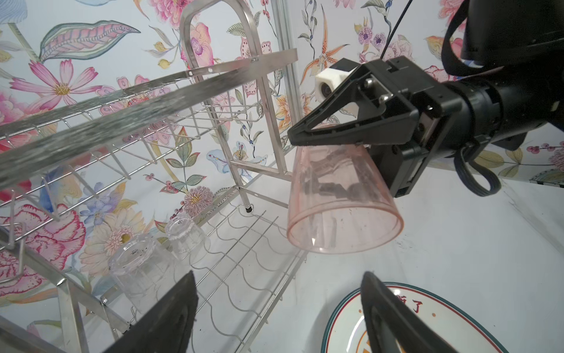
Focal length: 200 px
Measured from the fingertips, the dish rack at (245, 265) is 0.341 metres away.
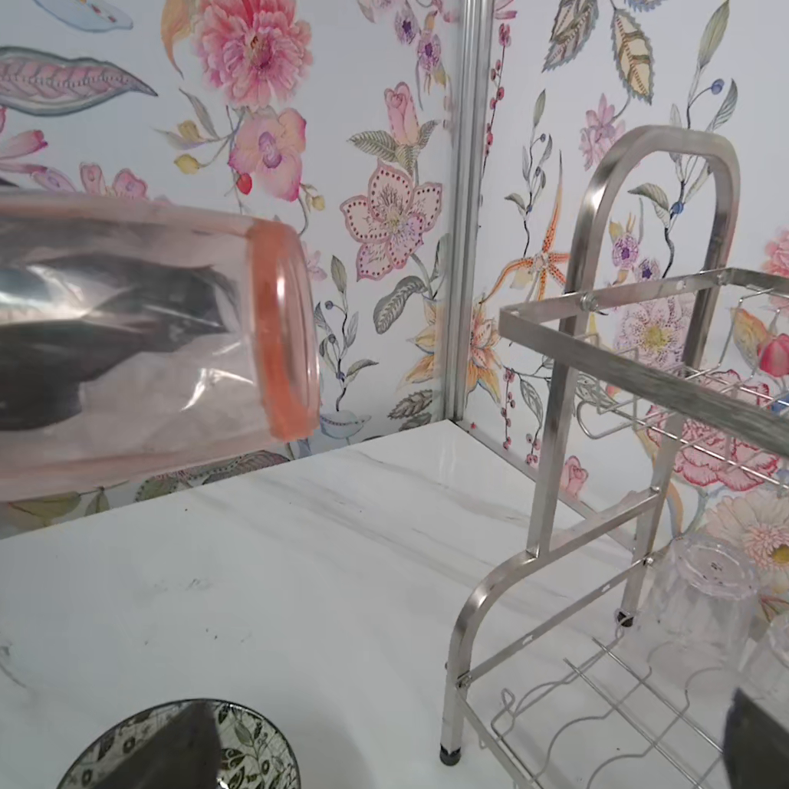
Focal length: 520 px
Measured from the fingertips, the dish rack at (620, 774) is 0.381 metres away.
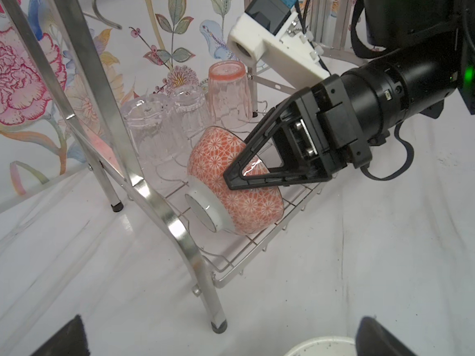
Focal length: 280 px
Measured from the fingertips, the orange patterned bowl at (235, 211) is 0.151 metres away.
